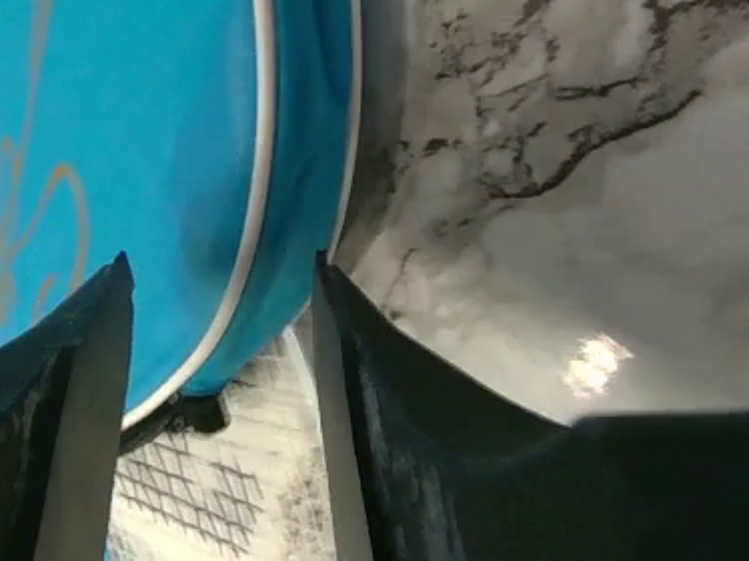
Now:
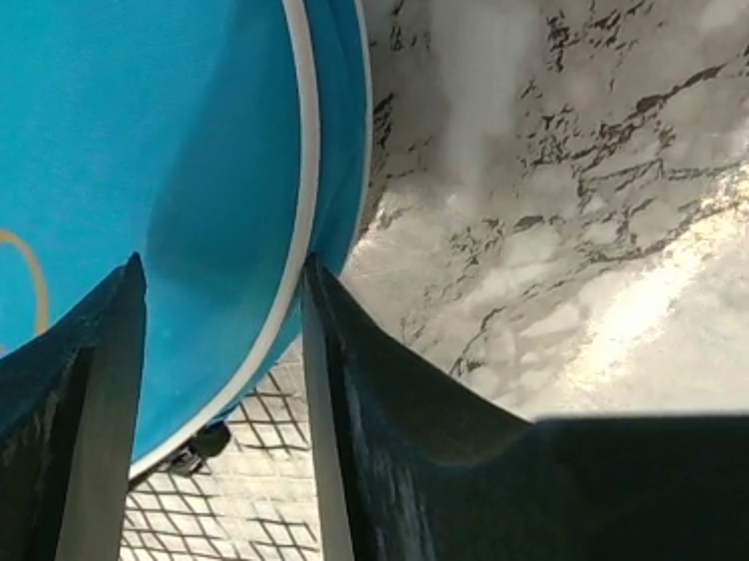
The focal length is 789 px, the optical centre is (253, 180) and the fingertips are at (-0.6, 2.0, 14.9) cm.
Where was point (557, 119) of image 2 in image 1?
[454, 26]
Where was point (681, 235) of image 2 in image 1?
[575, 169]
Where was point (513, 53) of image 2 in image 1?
out of view
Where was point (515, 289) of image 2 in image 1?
[427, 228]
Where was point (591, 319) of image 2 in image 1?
[495, 270]
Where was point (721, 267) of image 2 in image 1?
[617, 212]
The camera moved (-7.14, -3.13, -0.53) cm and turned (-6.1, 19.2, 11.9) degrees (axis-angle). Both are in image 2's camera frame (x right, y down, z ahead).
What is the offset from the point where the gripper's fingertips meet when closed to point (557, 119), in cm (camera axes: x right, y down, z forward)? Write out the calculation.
Match in image 1: (454, 26)
Lens distortion: small
Corrected for the turn = (454, 26) rotated by (6.1, -19.2, -11.9) degrees = (144, -71)
Disparity in x = 144 - 557 = -413 px
Pixels from centre = 144 - 253 = -109 px
Depth = (focal length × move right - pixels from centre × move ahead) / disparity = (789 × (-7.14) - (-109) × (-0.53)) / (-413) = (-5633.46 - 57.77) / (-413) = -5691.23 / (-413) = 13.8 cm
Right of the camera = (x - centre x) × depth / focal length = (557 - 253) × 13.8 / 789 = 5.3 cm
Down from the camera = (y - centre y) × depth / focal length = (119 - 180) × 13.8 / 789 = -1.1 cm
Offset = (right, down, depth) - fingertips = (5.3, -1.1, 13.8) - (-0.6, 2.0, 14.9) = (5.9, -3.1, -1.1) cm
Is that point where the fingertips would close? no
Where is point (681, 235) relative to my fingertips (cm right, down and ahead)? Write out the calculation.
Match in image 1: (575, 169)
Lens distortion: small
Corrected for the turn = (575, 169) rotated by (6.1, -19.2, -11.9) degrees = (281, 52)
Disparity in x = 281 - 681 = -400 px
Pixels from centre = 281 - 253 = 28 px
Depth = (focal length × move right - pixels from centre × move ahead) / disparity = (789 × (-7.14) - 28 × (-0.53)) / (-400) = (-5633.46 - (-14.84)) / (-400) = -5618.62 / (-400) = 14.0 cm
Right of the camera = (x - centre x) × depth / focal length = (681 - 253) × 14.0 / 789 = 7.6 cm
Down from the camera = (y - centre y) × depth / focal length = (235 - 180) × 14.0 / 789 = 1.0 cm
Offset = (right, down, depth) - fingertips = (7.6, 1.0, 14.0) - (-0.6, 2.0, 14.9) = (8.2, -1.0, -0.9) cm
Is that point where the fingertips would close? no
